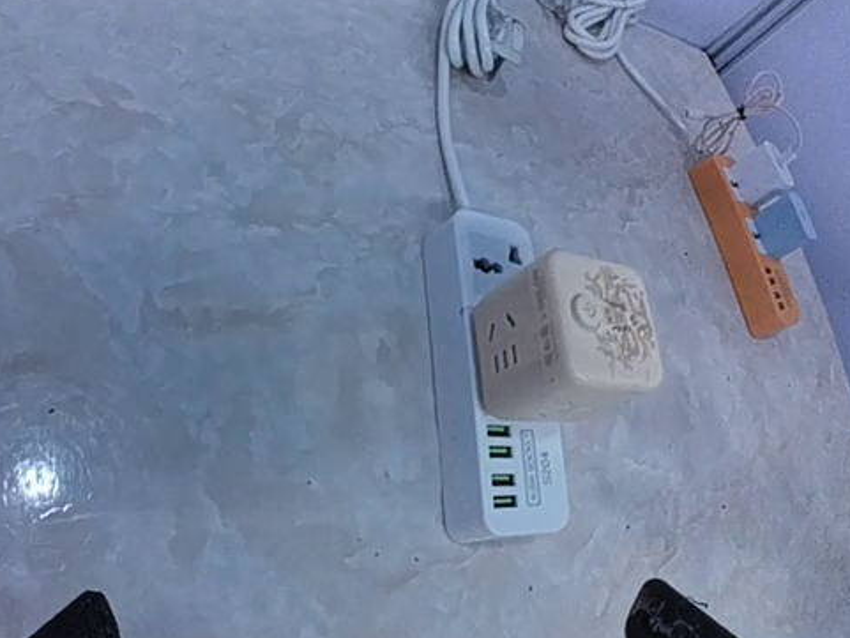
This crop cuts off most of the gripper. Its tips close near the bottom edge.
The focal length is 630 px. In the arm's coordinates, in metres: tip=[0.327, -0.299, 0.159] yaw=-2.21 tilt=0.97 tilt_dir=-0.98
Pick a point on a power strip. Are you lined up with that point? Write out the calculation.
Power strip: pixel (500, 465)
Going straight down, the gripper lands at: (203, 603)
Gap right in the image: about 0.118 m
Gap up in the image: about 0.056 m
Image right, in the arm's axes = (cos(yaw), sin(yaw)) = (cos(-2.21), sin(-2.21)) = (-0.597, -0.803)
Image up, in the arm's axes = (-sin(yaw), cos(yaw)) = (0.803, -0.597)
Move = gap right * image right + gap up * image up = 0.118 * (-0.597, -0.803) + 0.056 * (0.803, -0.597) = (-0.025, -0.128) m
Target = tip + move = (0.327, -0.299) + (-0.025, -0.128) = (0.302, -0.427) m
Distance to move = sqrt((-0.025)^2 + (-0.128)^2) = 0.130 m
Lined up (within 0.02 m)? 0.130 >= 0.02, so no
